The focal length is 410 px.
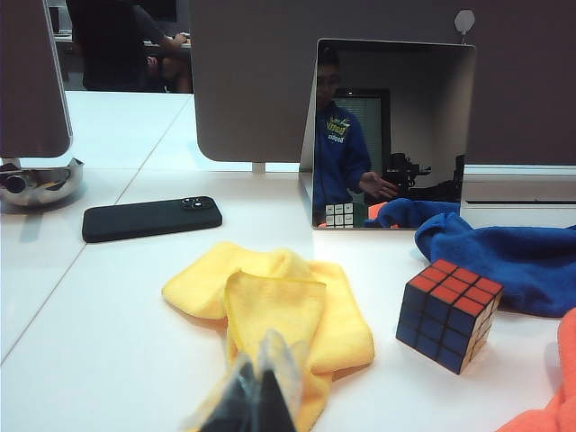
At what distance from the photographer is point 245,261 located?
0.439 m

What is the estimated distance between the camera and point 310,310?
1.164 feet

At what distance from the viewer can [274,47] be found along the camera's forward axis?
0.617m

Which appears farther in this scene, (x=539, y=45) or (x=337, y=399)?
(x=539, y=45)

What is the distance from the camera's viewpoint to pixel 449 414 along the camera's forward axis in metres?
0.286

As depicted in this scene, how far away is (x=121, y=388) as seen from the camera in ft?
0.964

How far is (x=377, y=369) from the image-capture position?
0.320 meters

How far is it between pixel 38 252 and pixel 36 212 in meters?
0.112

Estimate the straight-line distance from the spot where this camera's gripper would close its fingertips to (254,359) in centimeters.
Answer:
18.1

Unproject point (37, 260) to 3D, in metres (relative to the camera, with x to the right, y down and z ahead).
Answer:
(-0.275, 0.046, 0.436)

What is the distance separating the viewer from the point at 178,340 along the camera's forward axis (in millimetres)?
338

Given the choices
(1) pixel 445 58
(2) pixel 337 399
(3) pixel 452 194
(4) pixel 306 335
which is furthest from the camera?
(3) pixel 452 194

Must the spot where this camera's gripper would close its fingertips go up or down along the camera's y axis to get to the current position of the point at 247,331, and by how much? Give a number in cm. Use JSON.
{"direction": "down", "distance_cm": 4.4}

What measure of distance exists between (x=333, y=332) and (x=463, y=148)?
32.8 centimetres

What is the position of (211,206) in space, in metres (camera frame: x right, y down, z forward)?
(-0.114, -0.015, 0.554)

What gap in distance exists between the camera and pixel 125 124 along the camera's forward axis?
95.9 centimetres

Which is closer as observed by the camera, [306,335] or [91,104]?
[306,335]

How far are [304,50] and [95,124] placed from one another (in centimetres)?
57.5

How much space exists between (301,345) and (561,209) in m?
0.528

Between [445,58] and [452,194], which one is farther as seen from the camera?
[452,194]

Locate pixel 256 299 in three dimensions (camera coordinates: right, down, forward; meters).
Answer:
(-0.032, 0.066, 0.328)

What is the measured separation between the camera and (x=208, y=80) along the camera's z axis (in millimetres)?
630

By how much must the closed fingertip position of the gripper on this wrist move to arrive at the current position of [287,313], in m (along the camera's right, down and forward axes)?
(0.003, 0.041, 0.239)

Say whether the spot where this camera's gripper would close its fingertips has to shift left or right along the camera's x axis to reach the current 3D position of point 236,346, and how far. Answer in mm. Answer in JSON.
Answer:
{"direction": "left", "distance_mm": 32}

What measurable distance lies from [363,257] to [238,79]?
0.348 m

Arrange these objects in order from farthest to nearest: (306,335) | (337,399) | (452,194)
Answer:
1. (452,194)
2. (306,335)
3. (337,399)

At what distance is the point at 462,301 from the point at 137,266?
318 mm
